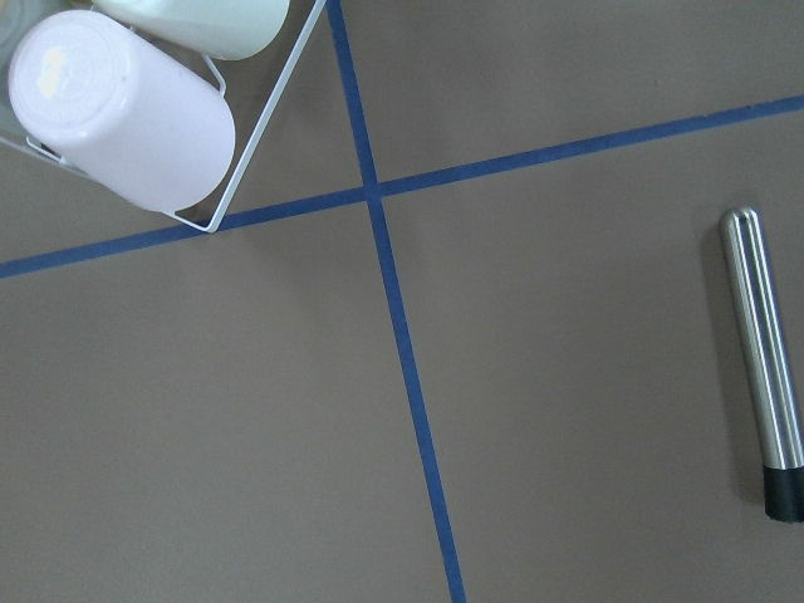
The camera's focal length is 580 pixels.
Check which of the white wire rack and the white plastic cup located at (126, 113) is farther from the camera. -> The white wire rack sits farther back.
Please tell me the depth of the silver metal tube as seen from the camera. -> Looks like 38.5 centimeters.
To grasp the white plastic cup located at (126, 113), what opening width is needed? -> I'd estimate 6.1 centimeters.
